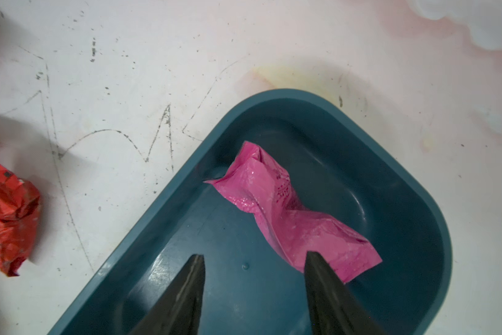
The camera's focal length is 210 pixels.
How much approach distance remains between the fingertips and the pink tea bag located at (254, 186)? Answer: Along where the gripper points, the separation between its tips and the pink tea bag located at (254, 186) is 4.5 cm.
